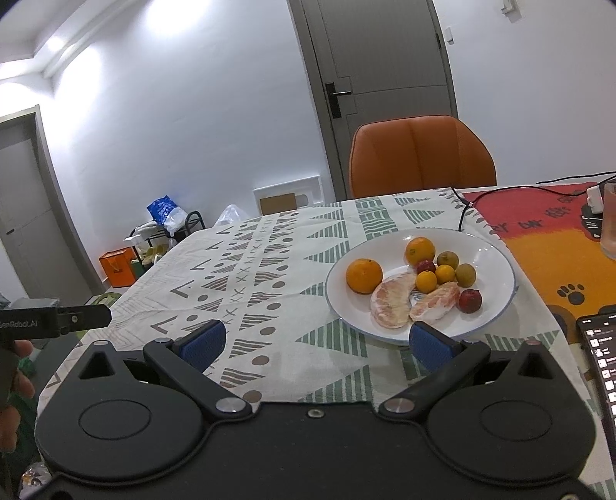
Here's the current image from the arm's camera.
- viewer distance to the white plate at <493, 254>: 28.8 cm
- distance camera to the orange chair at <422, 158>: 83.6 cm
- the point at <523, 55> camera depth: 64.8 cm
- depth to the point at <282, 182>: 185.5 cm
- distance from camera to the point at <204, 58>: 147.0 cm
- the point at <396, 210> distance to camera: 53.0 cm
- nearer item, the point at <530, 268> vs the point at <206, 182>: the point at <530, 268>
